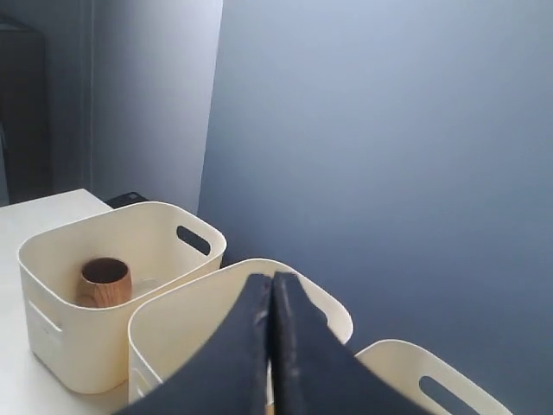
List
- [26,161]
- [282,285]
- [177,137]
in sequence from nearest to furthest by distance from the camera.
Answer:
[282,285]
[177,137]
[26,161]

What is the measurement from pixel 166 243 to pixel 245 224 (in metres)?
0.444

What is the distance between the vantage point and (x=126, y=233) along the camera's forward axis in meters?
0.658

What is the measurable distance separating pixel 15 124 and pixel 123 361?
1.370 meters

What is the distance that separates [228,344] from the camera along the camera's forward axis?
80 millimetres

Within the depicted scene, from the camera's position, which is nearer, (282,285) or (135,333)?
(282,285)

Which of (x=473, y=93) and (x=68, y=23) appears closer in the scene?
(x=473, y=93)

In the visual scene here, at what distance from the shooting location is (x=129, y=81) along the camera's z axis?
1337 millimetres

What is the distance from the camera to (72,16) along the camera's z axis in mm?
1431

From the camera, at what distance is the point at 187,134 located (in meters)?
1.214

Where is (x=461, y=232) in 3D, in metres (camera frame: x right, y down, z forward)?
(0.326, 0.075, 0.749)

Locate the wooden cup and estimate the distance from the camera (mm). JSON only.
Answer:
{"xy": [106, 282], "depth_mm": 617}

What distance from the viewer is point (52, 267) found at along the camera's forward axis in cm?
57.2

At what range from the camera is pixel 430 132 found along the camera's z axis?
2.449 feet

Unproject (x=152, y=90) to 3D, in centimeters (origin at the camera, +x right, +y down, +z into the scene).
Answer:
(-36.3, -29.3, 126.5)

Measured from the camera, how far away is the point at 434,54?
0.717 meters

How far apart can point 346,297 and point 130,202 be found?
74.1cm

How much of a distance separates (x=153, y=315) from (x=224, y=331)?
417 millimetres
